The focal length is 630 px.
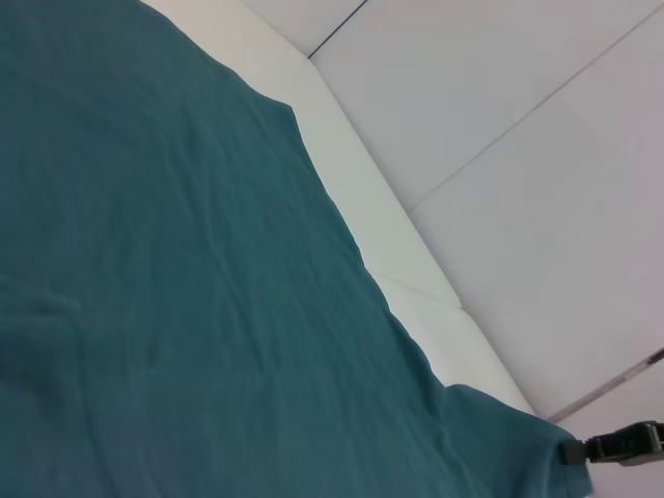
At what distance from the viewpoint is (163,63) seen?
57.9 centimetres

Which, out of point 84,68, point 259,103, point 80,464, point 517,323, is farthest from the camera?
point 517,323

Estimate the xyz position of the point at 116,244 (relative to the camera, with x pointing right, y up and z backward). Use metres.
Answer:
(-0.117, 0.005, -0.358)

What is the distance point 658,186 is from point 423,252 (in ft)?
1.026

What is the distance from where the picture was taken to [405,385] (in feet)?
1.774

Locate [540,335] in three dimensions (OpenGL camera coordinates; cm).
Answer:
(29.0, -11.2, -85.7)

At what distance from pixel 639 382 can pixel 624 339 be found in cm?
5.4

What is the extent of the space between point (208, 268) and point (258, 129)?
293 millimetres

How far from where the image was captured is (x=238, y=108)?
0.662 metres

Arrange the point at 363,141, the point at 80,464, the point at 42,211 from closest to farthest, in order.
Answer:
the point at 80,464
the point at 42,211
the point at 363,141

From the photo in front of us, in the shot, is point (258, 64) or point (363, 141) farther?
point (363, 141)

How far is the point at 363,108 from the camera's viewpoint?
3.580 ft

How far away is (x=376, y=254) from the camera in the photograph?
735mm

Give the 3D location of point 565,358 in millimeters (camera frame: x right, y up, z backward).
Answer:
(315, -138, -832)

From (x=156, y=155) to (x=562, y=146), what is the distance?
0.621 meters

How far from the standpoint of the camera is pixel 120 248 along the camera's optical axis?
1.178 ft

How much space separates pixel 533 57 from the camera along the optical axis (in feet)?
3.046

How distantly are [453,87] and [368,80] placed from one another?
0.164 m

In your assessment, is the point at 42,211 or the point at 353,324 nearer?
the point at 42,211

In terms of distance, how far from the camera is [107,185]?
1.278 ft

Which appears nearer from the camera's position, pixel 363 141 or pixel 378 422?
pixel 378 422

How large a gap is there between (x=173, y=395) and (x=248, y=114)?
16.67 inches

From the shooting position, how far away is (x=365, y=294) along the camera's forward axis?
2.004 feet
